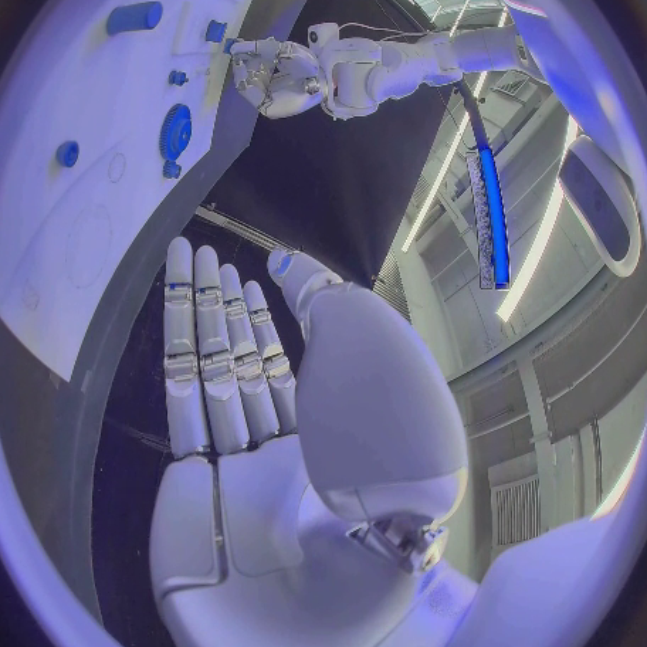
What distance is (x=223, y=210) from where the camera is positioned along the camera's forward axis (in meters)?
0.900

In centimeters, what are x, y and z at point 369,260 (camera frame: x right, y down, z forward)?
(33.1, -36.0, 131.7)

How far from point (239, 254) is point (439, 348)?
2.151 m

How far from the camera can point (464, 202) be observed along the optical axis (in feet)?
6.973

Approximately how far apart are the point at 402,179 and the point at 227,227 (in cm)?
105.5

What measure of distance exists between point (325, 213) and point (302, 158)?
0.968 ft

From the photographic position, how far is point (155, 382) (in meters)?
0.568

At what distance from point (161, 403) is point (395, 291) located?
1942 mm

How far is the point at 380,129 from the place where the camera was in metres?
0.797

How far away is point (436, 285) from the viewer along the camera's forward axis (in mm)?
2467

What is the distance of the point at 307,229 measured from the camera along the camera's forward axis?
109.6 centimetres

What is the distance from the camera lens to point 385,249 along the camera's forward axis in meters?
1.273

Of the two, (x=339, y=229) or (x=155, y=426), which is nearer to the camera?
(x=155, y=426)

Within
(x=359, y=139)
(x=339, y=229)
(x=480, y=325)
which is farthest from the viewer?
(x=480, y=325)

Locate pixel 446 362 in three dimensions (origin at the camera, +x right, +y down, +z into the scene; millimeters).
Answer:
(1452, 374, 1988)

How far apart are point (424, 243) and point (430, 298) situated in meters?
0.826

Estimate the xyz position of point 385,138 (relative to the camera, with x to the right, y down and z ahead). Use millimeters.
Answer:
(345, -809, 829)

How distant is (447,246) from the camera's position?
2.351 m

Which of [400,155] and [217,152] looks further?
[400,155]

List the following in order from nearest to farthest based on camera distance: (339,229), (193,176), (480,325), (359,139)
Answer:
(193,176), (359,139), (339,229), (480,325)

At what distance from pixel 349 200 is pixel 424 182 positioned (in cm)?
211.1

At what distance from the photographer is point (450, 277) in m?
2.315

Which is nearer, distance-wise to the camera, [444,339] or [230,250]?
[230,250]
